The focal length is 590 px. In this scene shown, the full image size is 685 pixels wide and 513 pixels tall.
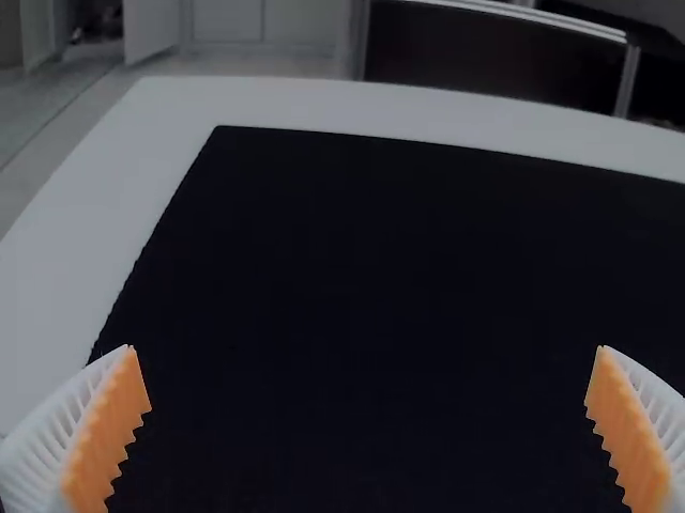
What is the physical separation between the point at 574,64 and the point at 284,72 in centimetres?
195.0

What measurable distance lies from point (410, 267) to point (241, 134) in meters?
0.345

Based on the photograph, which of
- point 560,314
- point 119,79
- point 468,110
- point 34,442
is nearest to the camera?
point 34,442

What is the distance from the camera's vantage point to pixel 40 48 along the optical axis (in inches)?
116.88

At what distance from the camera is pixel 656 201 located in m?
0.747

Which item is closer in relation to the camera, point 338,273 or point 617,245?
point 338,273

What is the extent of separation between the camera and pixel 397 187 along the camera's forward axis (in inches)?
27.18

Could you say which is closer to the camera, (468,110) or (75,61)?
(468,110)

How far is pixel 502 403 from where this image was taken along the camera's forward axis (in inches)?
17.47

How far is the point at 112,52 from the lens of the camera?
3.344 metres

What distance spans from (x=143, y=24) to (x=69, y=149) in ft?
3.490

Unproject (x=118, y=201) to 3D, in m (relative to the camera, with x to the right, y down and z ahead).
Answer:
(-0.297, -0.076, 0.626)

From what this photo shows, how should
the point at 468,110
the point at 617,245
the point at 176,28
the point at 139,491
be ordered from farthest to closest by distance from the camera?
the point at 176,28
the point at 468,110
the point at 617,245
the point at 139,491

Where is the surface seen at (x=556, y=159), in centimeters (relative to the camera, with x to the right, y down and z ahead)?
(26.3, -15.4, 80.3)

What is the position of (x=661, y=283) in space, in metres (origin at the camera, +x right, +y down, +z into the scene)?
(0.324, 0.019, 0.591)

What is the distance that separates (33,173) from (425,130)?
6.536 feet

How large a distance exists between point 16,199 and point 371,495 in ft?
7.093

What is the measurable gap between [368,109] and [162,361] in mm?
564

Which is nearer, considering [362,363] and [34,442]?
[34,442]

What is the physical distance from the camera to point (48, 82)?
2.962 meters

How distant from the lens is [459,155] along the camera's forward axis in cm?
77.3

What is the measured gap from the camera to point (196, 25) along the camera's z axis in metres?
3.192

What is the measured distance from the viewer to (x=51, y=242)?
0.556 m
